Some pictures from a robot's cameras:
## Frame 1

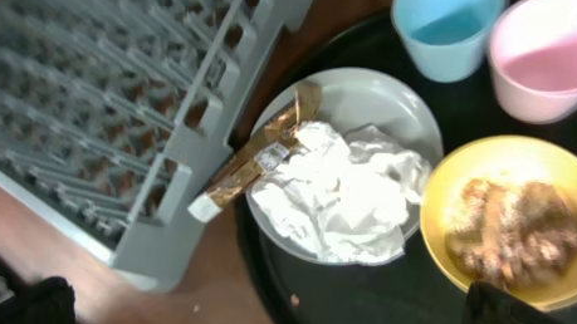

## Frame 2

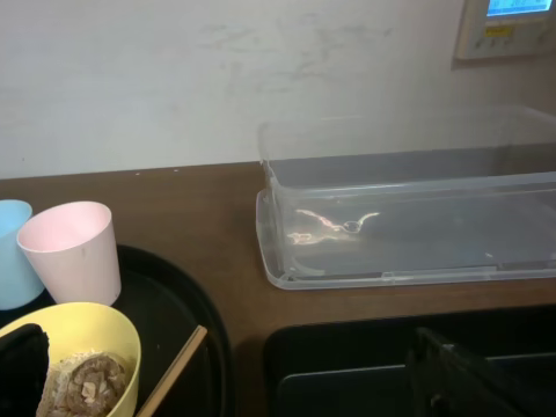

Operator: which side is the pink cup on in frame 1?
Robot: right
